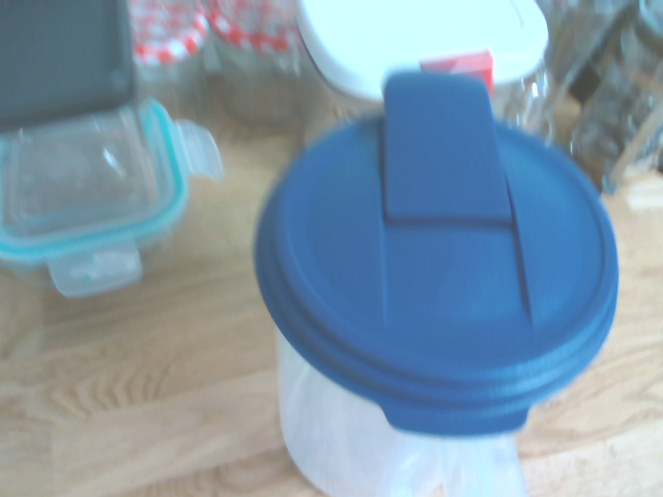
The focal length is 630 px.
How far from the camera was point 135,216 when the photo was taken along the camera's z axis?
1.277ft

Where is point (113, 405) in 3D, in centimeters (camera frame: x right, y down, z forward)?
(-13.4, 10.0, 38.8)

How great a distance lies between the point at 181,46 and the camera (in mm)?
451

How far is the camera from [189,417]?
38.9 cm

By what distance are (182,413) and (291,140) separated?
0.785ft

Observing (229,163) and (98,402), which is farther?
(229,163)

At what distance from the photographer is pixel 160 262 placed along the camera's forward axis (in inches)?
17.59

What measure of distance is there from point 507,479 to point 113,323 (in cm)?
26.9

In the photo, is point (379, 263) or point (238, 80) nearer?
point (379, 263)

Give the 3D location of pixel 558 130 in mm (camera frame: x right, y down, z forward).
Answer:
(195, -97, 547)

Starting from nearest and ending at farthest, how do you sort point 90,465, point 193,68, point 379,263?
1. point 379,263
2. point 90,465
3. point 193,68

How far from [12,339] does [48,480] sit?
0.316ft

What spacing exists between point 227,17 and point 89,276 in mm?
221

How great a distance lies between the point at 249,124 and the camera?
0.526 meters

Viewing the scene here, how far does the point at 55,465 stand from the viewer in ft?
1.200

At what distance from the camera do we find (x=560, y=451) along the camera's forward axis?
0.401m

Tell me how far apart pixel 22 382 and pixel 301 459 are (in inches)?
7.14

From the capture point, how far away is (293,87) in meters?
0.503

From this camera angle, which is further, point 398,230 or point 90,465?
point 90,465

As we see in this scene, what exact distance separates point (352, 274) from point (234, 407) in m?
0.224

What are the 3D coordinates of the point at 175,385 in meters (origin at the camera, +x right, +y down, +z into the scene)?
(-0.099, 0.091, 0.399)

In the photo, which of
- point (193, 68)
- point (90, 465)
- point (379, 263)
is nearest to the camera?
point (379, 263)

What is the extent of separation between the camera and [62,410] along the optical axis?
1.259ft
